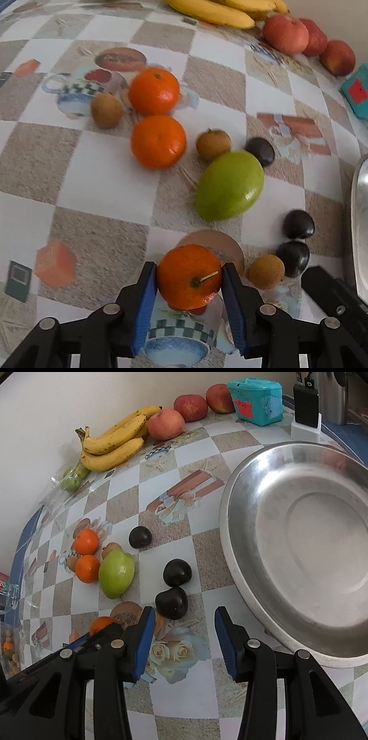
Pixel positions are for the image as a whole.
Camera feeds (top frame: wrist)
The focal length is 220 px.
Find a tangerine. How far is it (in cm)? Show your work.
Pixel: (189, 277)
Endpoints: (157, 272), (221, 283)
Apparent size = √((221 − 157)² + (283 − 272)²) = 65 px
Physical size ≈ 3.5 cm
Distance = focal length × physical size ÷ apparent size = 220 × 3.5 ÷ 65 = 11.8 cm
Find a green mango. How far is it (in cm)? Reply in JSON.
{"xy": [229, 185], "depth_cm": 12.9}
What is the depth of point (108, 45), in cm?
17.2
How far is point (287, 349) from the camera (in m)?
0.054
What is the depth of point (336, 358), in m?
0.046
